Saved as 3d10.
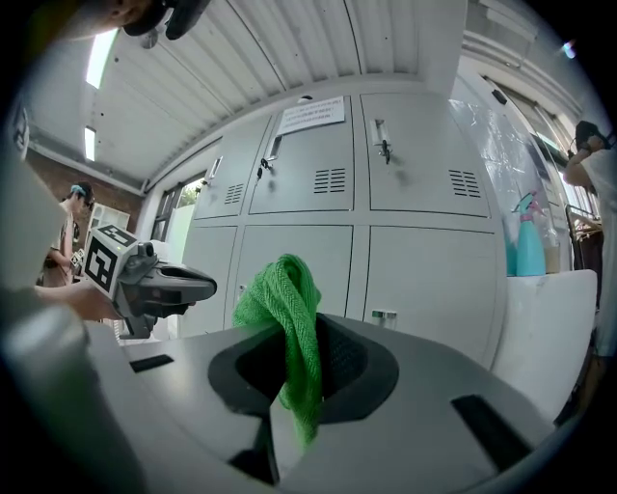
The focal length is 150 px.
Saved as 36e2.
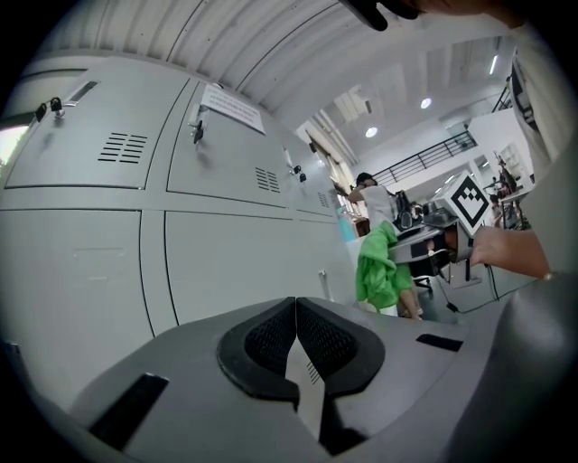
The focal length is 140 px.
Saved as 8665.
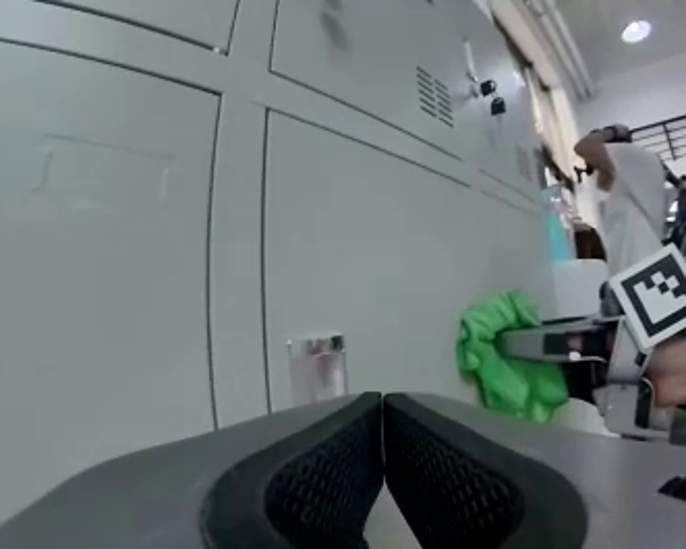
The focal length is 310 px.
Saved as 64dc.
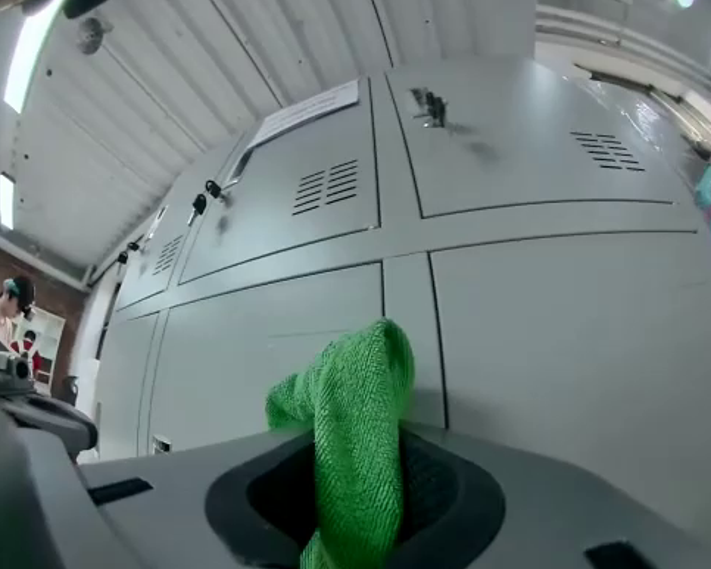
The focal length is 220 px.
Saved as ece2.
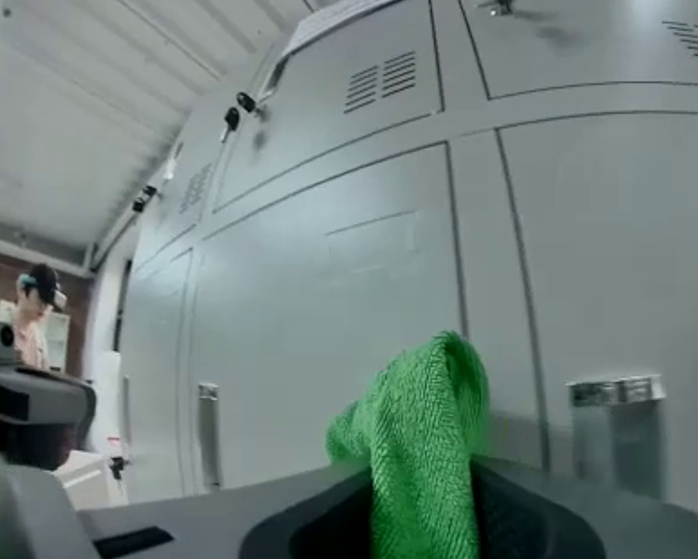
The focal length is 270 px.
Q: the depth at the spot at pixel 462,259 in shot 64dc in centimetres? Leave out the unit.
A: 13.2
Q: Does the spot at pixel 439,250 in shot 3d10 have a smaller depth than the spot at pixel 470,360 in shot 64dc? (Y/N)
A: N
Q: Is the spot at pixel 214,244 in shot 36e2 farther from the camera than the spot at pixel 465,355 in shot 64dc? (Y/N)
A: Y
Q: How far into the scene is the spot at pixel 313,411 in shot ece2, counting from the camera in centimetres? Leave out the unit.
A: 15.7
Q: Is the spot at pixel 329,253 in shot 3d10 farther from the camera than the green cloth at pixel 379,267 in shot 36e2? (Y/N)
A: Y
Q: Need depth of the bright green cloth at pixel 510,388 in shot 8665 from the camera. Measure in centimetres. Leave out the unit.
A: 28.8
